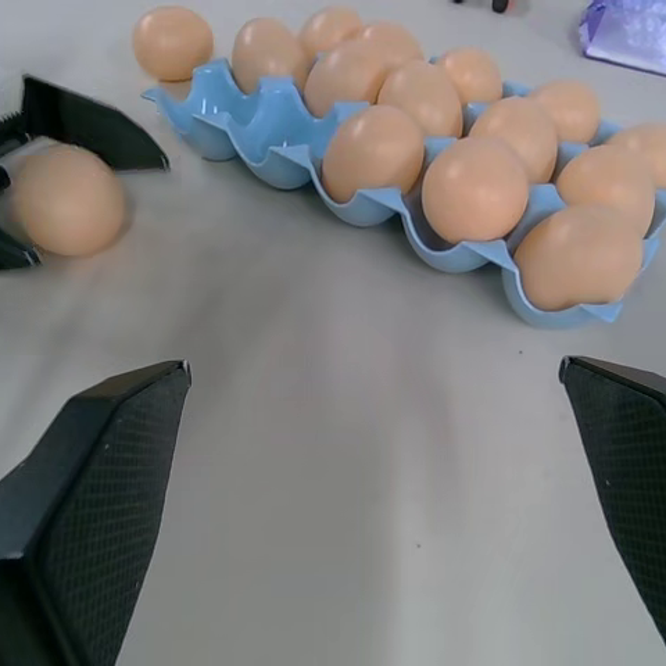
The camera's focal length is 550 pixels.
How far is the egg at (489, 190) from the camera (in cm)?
22.0
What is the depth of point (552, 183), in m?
0.257
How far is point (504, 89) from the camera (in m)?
0.291
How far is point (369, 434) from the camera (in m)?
0.189
